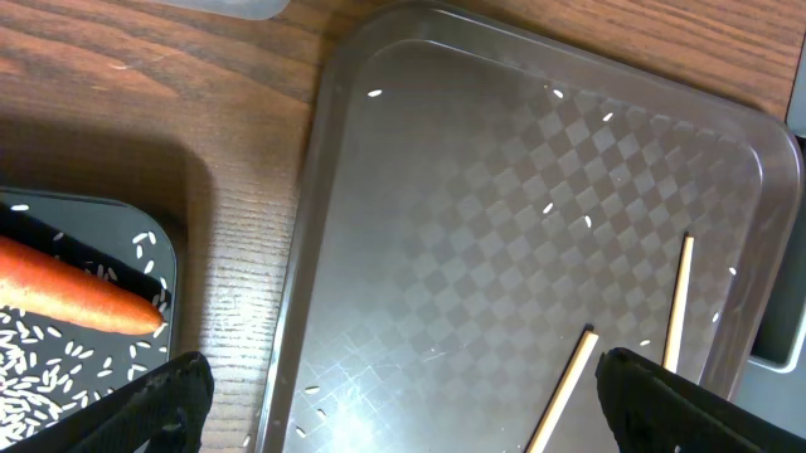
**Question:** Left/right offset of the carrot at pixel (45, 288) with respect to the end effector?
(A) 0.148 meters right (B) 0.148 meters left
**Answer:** B

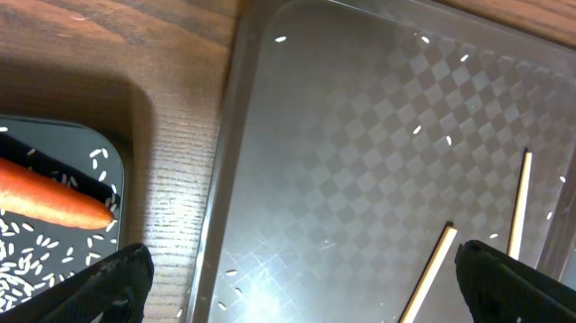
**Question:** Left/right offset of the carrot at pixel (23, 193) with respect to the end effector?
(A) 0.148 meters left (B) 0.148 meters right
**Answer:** A

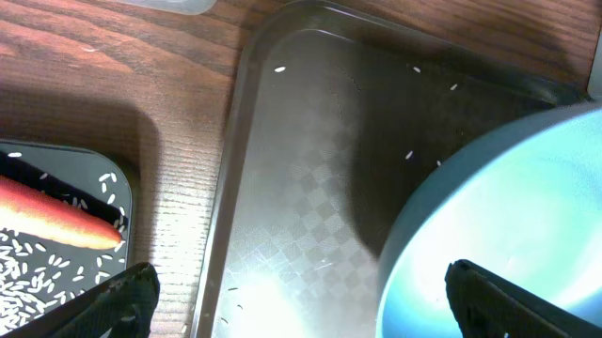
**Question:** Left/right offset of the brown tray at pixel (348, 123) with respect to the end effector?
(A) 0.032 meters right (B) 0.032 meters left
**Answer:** A

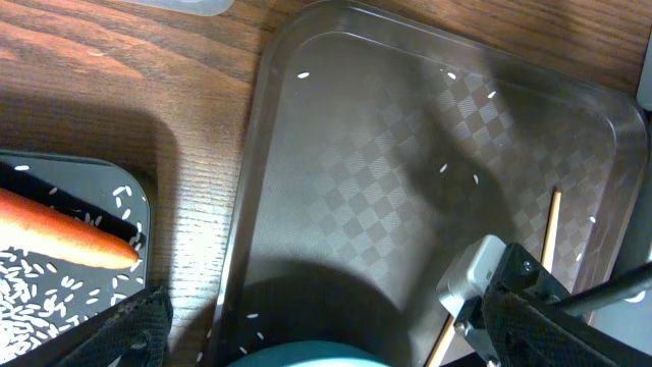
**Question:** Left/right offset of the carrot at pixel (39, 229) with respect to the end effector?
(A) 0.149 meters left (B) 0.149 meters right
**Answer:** A

